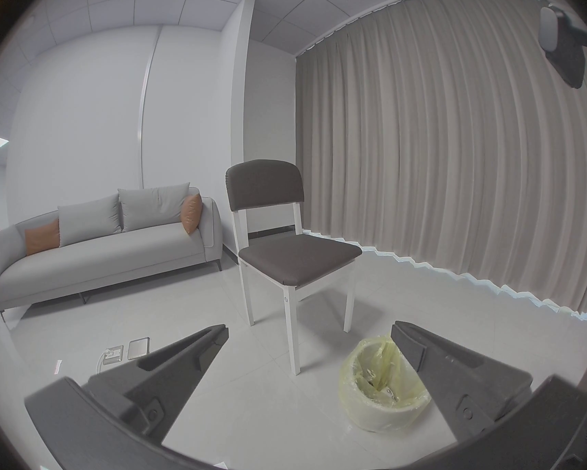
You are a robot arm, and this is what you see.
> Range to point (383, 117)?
It's roughly 141.5 cm from the lens.
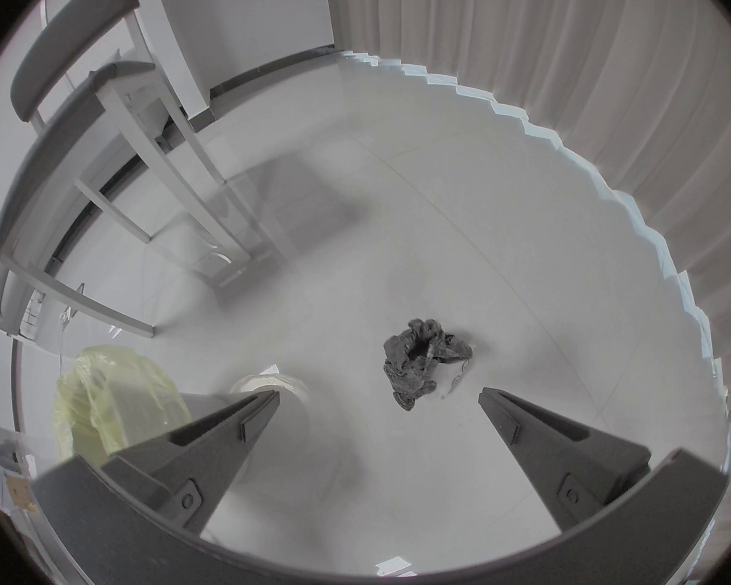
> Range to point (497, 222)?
It's roughly 43.5 cm from the lens.
